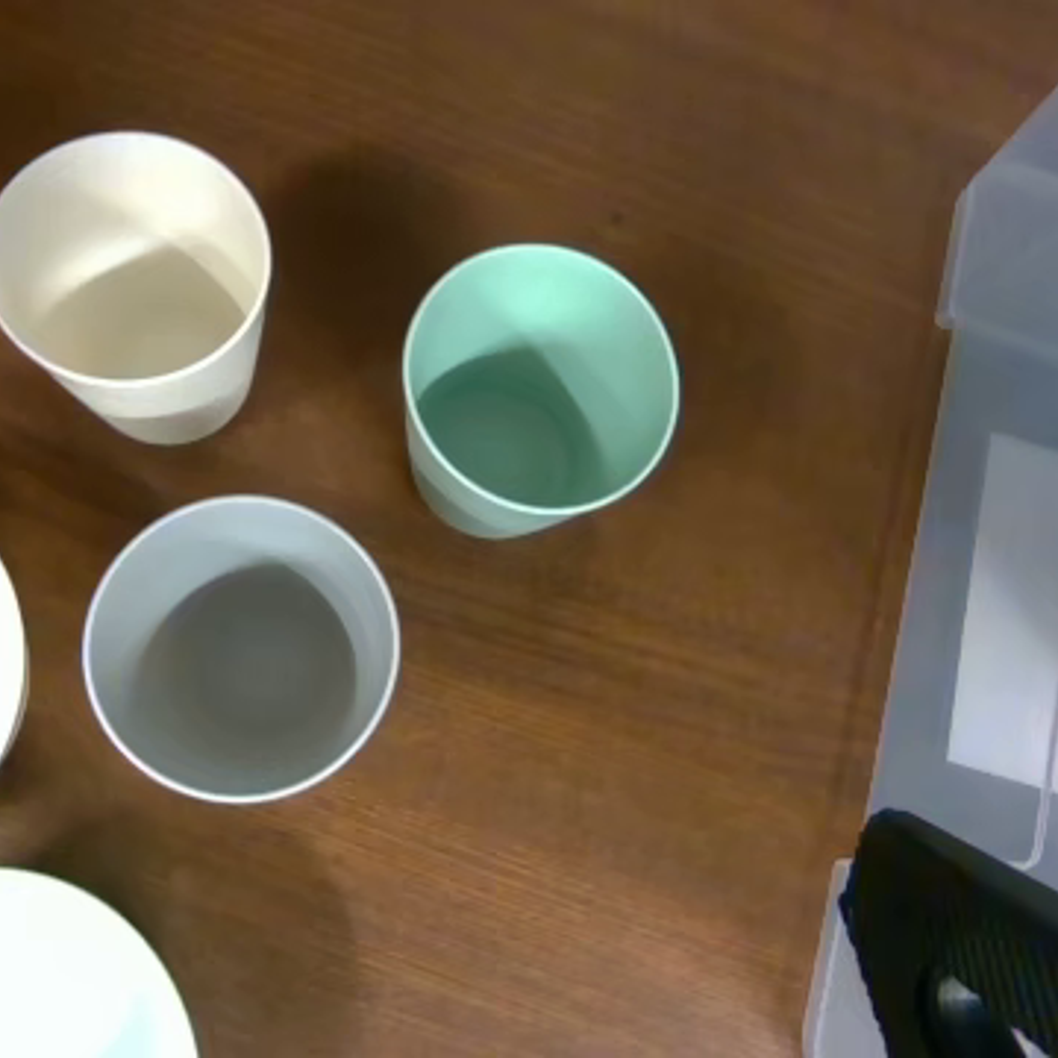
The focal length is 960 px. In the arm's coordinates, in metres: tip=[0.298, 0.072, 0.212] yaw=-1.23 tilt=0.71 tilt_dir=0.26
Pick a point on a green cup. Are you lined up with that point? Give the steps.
Green cup: at (536, 351)
Where the gripper would land if lowered straight down: (353, 803)
Offset right in the image ~ 0.057 m
Offset up in the image ~ 0.146 m
Image right, in the arm's axes = (cos(yaw), sin(yaw)) = (cos(-1.23), sin(-1.23)) = (0.334, -0.942)
Image up, in the arm's axes = (-sin(yaw), cos(yaw)) = (0.942, 0.334)
Move = offset right * image right + offset up * image up = 0.057 * (0.334, -0.942) + 0.146 * (0.942, 0.334) = (0.157, -0.005) m
Goal = tip + move = (0.298, 0.072) + (0.157, -0.005) = (0.455, 0.067) m
Length of the move = sqrt(0.157**2 + (-0.005)**2) = 0.157 m
Lined up (within 0.02 m)? 0.157 >= 0.02, so no
